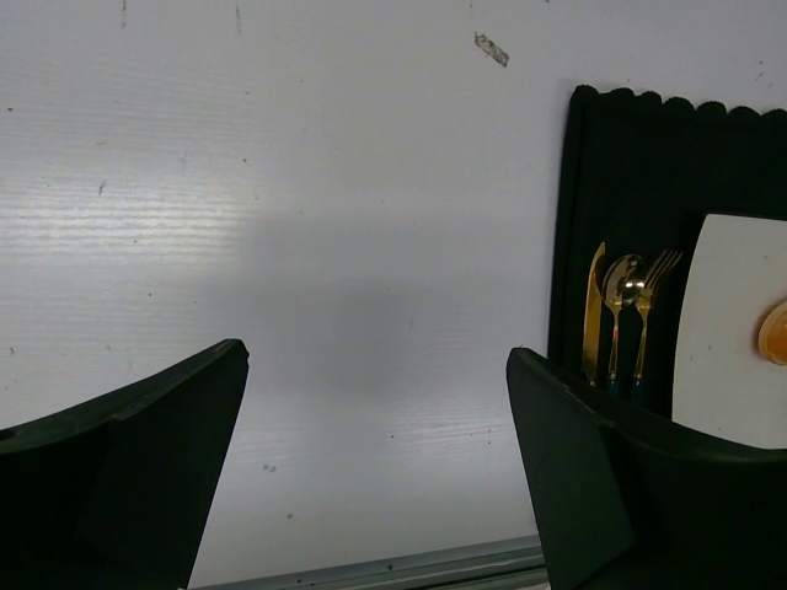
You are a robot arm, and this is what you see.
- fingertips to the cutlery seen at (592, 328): 11 inches.
